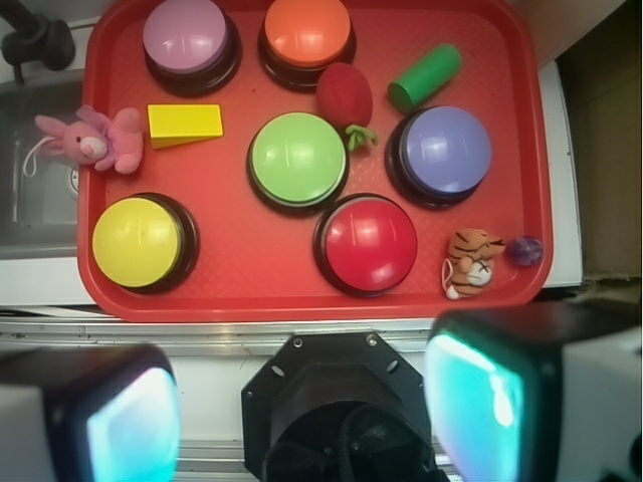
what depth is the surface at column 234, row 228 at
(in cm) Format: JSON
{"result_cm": 29.5}
